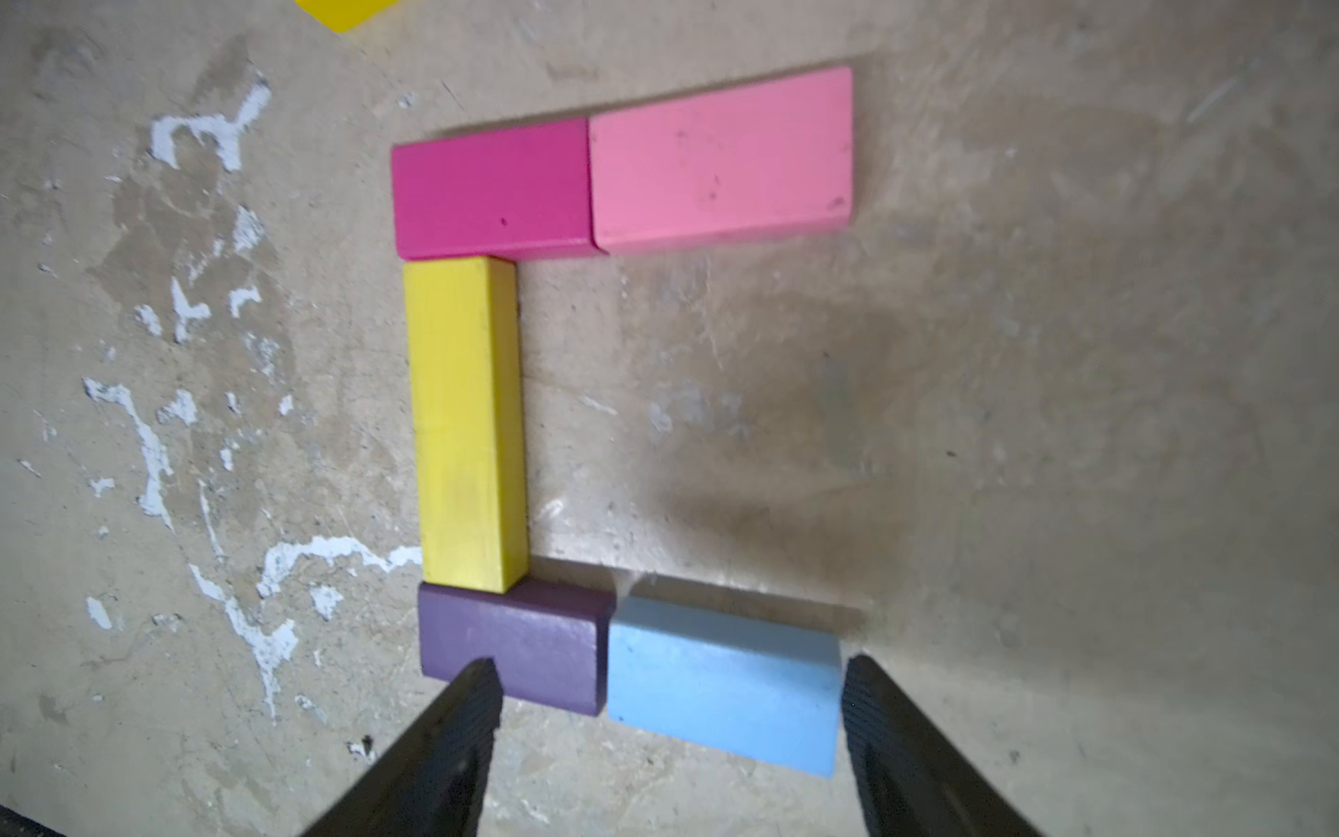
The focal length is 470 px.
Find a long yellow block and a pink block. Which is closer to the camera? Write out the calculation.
Long yellow block: at (457, 291), depth ≈ 13.0 cm
Pink block: at (732, 164), depth ≈ 10.6 cm
Comparison: 10.6 < 13.0
Closer to the camera: pink block
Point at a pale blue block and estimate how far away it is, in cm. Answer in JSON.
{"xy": [732, 684], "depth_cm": 12.2}
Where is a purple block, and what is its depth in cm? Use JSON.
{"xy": [541, 629], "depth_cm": 13.5}
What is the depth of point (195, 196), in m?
0.172
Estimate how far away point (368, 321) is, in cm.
15.7
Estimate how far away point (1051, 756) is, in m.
0.117
